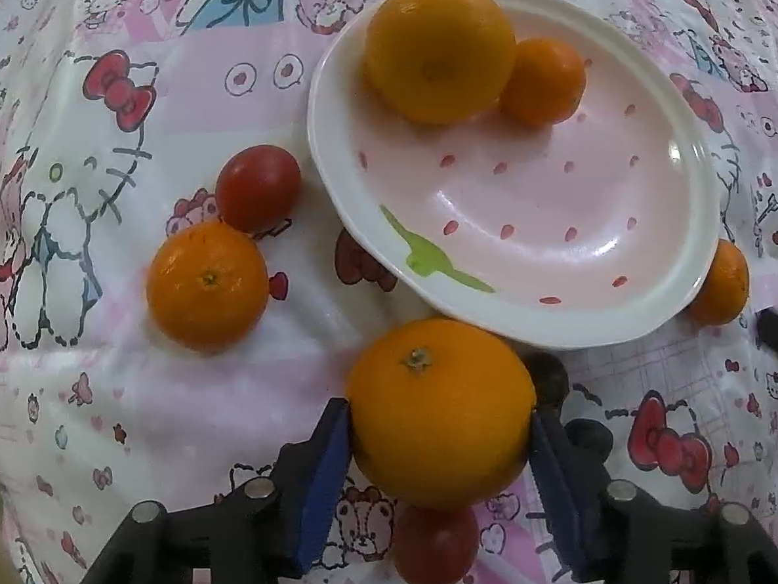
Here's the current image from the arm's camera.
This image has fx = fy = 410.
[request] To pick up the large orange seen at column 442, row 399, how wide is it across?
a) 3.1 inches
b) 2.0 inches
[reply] b) 2.0 inches
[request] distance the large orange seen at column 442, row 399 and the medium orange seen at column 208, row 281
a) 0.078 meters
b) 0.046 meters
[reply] a) 0.078 meters
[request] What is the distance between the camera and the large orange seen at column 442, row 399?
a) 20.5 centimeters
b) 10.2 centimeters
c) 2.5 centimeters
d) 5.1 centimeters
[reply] b) 10.2 centimeters
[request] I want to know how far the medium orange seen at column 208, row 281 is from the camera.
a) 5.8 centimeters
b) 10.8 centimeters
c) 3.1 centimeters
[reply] b) 10.8 centimeters
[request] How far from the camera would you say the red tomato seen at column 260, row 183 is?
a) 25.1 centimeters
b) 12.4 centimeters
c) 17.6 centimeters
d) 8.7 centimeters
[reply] b) 12.4 centimeters
